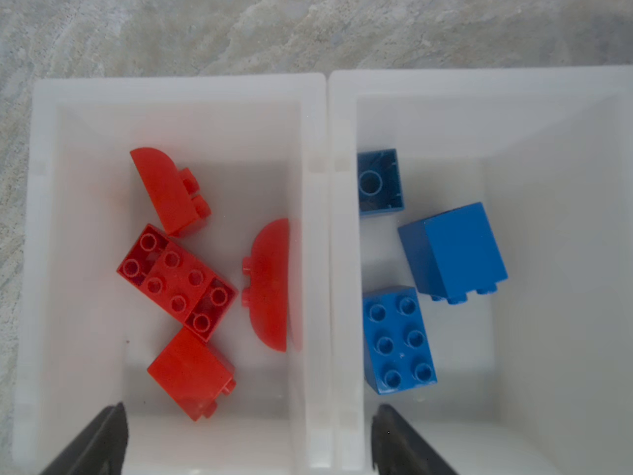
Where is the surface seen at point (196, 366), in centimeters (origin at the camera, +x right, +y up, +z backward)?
(-6.7, -6.7, -17.5)

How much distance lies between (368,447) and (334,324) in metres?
0.061

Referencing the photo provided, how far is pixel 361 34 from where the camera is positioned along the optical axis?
0.734 ft

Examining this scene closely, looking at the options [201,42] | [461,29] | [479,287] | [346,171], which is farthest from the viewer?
[461,29]

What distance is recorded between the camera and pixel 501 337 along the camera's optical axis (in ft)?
0.670

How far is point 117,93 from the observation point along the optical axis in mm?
120

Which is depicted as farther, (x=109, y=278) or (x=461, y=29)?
(x=461, y=29)

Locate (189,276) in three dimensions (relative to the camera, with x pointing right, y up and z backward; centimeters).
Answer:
(-7.1, -2.0, -17.4)

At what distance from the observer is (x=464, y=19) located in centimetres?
23.5

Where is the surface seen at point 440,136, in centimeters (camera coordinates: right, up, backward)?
(6.0, 4.8, -18.6)

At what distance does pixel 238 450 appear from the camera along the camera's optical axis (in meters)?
0.161

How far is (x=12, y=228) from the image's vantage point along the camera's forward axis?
0.581 ft

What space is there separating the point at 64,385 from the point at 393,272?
7.21 inches

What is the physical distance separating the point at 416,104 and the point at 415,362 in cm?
12.1

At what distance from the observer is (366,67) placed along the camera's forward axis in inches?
8.75

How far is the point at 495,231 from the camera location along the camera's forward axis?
20.8cm

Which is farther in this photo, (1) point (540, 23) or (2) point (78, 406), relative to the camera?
(1) point (540, 23)

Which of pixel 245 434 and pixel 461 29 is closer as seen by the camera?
pixel 245 434

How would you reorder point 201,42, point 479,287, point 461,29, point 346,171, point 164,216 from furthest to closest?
point 461,29 → point 201,42 → point 479,287 → point 164,216 → point 346,171

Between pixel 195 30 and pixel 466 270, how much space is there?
0.210 metres

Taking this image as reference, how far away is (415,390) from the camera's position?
0.689 ft

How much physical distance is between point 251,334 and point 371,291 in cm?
7.5

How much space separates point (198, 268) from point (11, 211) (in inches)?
5.26
